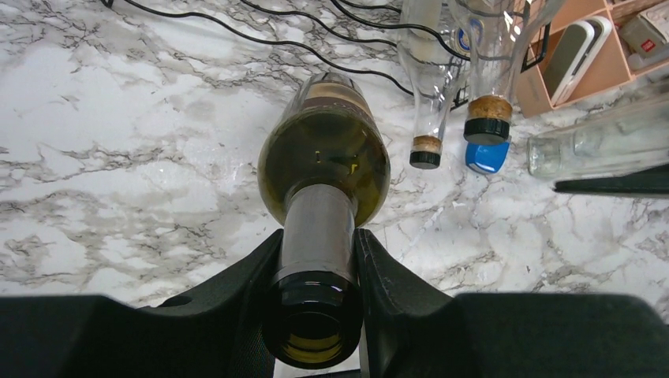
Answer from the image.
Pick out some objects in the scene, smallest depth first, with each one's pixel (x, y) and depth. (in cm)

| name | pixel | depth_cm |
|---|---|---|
| clear glass bottle | [323, 171] | 15.8 |
| clear glass bottle | [500, 32] | 22.9 |
| white rectangular device | [581, 41] | 35.1 |
| clear glass bottle | [436, 75] | 36.1 |
| blue plastic object | [480, 159] | 39.2 |
| clear glass bottle | [633, 137] | 47.6 |

